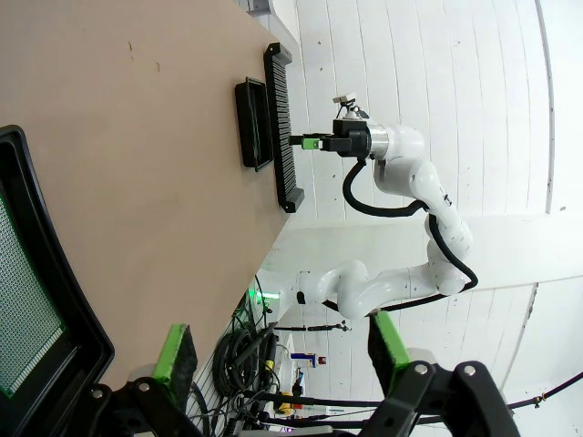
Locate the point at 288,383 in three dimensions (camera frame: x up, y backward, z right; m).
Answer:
(-0.625, -1.174, -0.007)

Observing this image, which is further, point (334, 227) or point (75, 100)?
point (334, 227)

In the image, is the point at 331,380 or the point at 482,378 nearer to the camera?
the point at 482,378

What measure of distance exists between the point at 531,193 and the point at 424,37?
1.287m

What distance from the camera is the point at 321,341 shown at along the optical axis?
2482 mm

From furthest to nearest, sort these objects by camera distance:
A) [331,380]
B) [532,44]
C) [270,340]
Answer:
1. [331,380]
2. [532,44]
3. [270,340]

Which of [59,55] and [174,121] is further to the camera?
[174,121]

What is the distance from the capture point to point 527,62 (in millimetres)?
1625

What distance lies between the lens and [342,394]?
2.641 meters

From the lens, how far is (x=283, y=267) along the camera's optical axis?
7.574 ft

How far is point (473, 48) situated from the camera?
66.89 inches

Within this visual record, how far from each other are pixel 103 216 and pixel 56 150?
0.078m

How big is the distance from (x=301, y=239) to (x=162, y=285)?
188.6cm

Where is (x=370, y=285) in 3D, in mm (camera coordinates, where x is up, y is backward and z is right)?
(-195, -990, 249)

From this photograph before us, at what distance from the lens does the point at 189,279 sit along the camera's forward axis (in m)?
0.421

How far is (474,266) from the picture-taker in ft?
6.645

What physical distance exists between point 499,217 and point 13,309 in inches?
94.07

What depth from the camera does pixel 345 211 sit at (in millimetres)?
2136

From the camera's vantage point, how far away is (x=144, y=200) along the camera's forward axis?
0.329 m

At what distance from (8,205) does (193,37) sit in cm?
37.8

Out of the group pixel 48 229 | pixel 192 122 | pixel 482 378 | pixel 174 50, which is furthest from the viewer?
pixel 192 122

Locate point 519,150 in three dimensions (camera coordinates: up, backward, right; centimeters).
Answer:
(48.6, -181.5, 155.3)

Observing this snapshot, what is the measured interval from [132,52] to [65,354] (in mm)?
300
